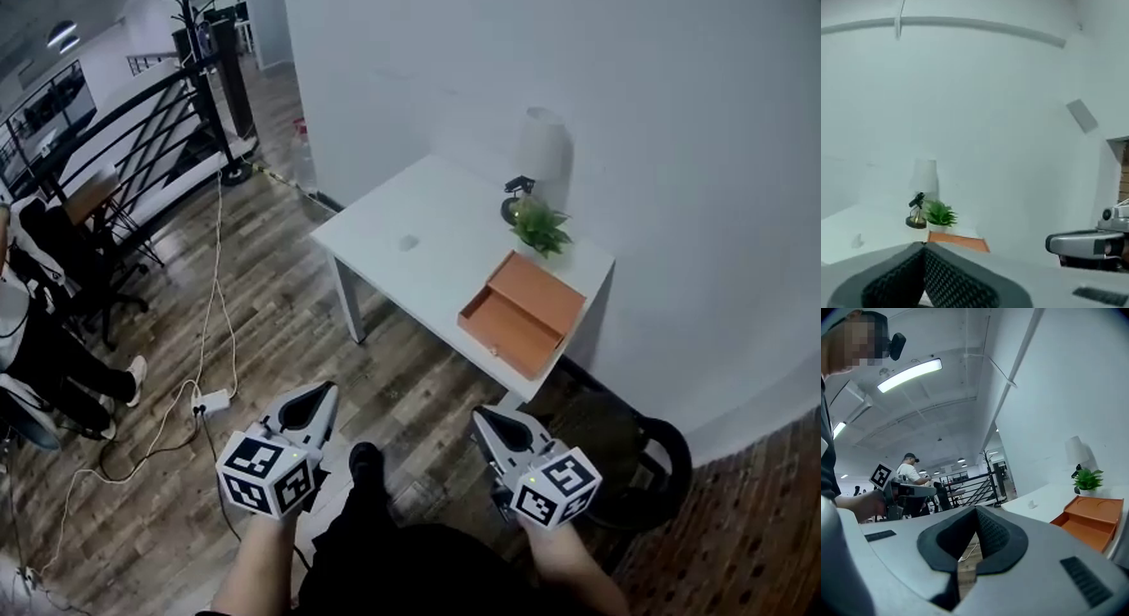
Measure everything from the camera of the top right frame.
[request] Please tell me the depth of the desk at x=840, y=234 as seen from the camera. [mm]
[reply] 511 mm.
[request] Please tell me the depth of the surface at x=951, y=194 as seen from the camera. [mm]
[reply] 1005 mm.
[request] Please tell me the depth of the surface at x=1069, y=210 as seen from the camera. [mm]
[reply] 1129 mm.
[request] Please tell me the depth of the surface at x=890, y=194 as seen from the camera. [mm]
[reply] 938 mm.
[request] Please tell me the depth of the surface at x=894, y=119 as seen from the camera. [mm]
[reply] 973 mm.
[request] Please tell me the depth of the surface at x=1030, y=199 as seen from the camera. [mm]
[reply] 1086 mm.
